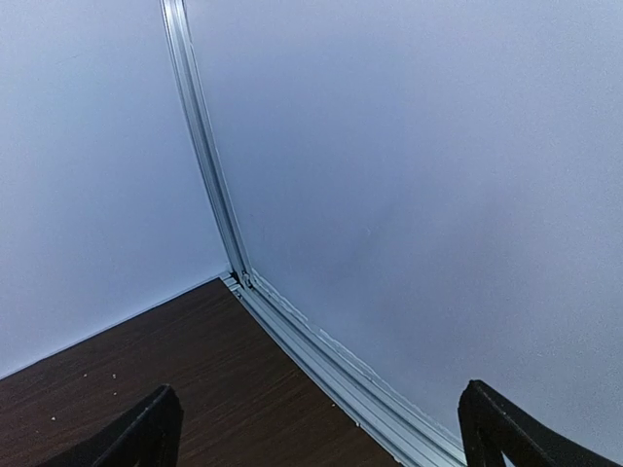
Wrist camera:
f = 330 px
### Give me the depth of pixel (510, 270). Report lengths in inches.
6.7 inches

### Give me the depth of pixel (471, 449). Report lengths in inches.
3.1 inches

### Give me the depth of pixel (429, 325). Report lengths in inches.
9.7 inches

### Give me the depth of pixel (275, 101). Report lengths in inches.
12.3 inches

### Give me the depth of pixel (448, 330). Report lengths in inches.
9.0 inches

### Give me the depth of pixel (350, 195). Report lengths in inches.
10.7 inches

